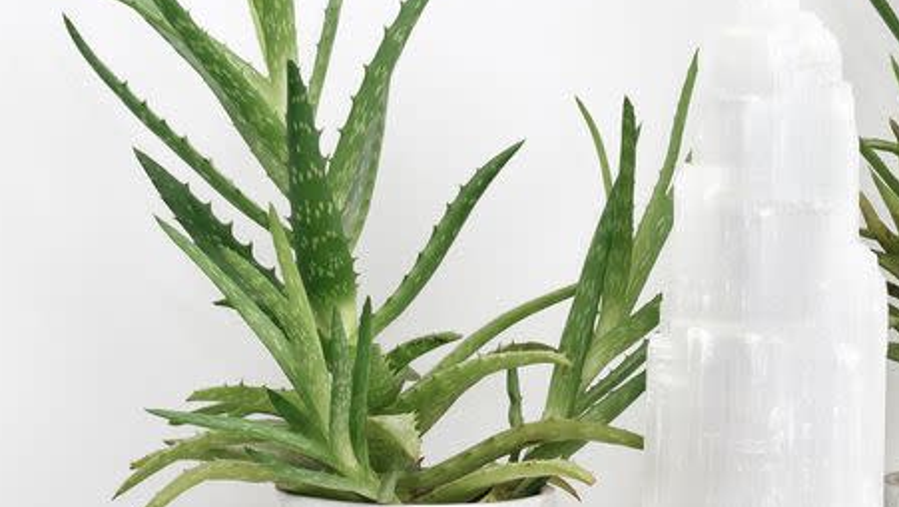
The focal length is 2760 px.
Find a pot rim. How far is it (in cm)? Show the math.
Pixel: (413, 506)
Edges: (280, 502), (547, 502)
Size in pixels = 547 - 280 = 267 px
True size ≈ 11.7 cm
Distance from the camera = focal length · true size / size in pixels = 2760 · 11.7 / 267 = 120.9 cm
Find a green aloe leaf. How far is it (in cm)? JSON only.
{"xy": [373, 98], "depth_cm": 122.7}
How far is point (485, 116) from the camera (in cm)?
141.3
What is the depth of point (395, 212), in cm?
140.3
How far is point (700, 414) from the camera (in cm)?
119.7
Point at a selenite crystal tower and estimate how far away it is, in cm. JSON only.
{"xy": [770, 440], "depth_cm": 119.2}
